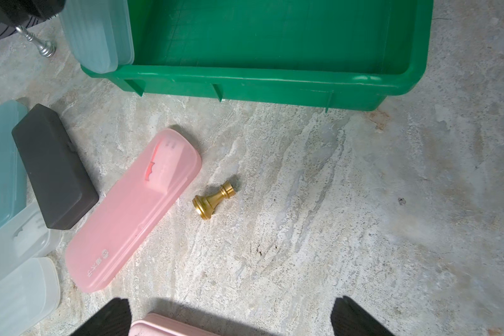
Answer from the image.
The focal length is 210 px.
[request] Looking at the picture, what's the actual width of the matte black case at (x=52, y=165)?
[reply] around 0.076 m
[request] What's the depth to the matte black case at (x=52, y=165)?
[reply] around 0.298 m
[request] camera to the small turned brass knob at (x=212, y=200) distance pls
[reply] around 0.232 m
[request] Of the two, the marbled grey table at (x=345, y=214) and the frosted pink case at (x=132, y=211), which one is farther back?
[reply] the frosted pink case
